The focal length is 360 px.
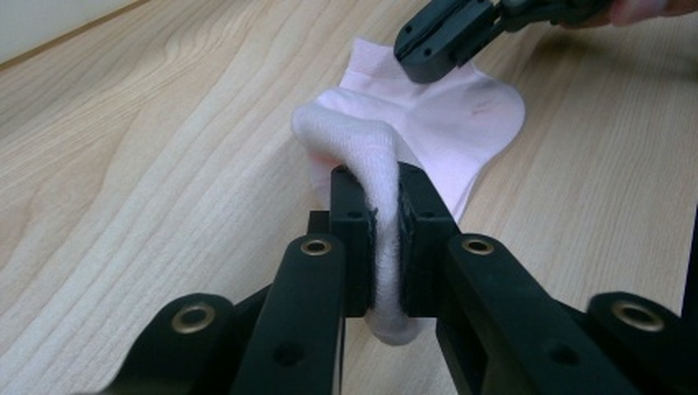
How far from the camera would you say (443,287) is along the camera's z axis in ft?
0.260

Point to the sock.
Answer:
[371, 155]

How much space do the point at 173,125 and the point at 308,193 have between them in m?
0.075

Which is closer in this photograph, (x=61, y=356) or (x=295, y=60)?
(x=61, y=356)

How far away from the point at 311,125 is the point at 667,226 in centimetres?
18.8

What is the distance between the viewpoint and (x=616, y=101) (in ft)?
0.702

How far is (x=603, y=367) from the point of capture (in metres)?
0.046

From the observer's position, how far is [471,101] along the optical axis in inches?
7.70

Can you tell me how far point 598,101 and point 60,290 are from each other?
0.285 m

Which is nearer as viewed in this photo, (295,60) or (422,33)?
(422,33)

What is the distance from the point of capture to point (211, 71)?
0.626ft

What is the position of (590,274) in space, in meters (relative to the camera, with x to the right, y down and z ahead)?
(0.108, 0.034, 0.160)

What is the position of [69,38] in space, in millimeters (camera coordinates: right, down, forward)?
(-150, -85, 190)

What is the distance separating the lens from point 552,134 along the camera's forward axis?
0.196 metres

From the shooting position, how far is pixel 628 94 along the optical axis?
0.218 m

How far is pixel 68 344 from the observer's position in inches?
4.93

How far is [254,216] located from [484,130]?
0.410 ft
